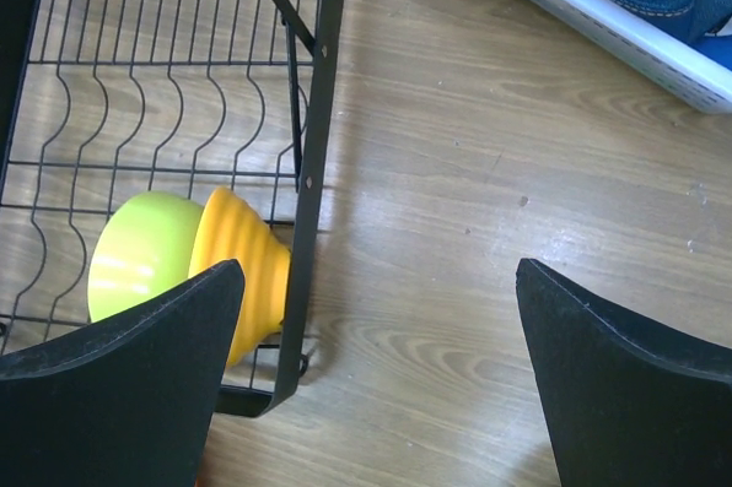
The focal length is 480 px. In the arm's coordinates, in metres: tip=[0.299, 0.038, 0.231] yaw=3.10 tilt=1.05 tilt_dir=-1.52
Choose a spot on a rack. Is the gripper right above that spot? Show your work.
Rack: pixel (173, 70)
Going straight down, the gripper lands at: (435, 283)
Gap right in the picture ≈ -0.224 m
Gap up in the picture ≈ 0.187 m
Picture right, in the arm's axes = (cos(yaw), sin(yaw)) = (cos(3.10), sin(3.10)) = (-0.999, 0.042)
Picture up, in the arm's axes = (-sin(yaw), cos(yaw)) = (-0.042, -0.999)
Move = gap right · picture right + gap up · picture up = -0.224 · (-0.999, 0.042) + 0.187 · (-0.042, -0.999) = (0.216, -0.196) m
Goal = tip + move = (0.299, 0.038) + (0.216, -0.196) = (0.515, -0.158) m
Length of the move = √(0.216² + (-0.196)²) = 0.292 m
Lined up (within 0.02 m)? 0.292 ≥ 0.02, so no
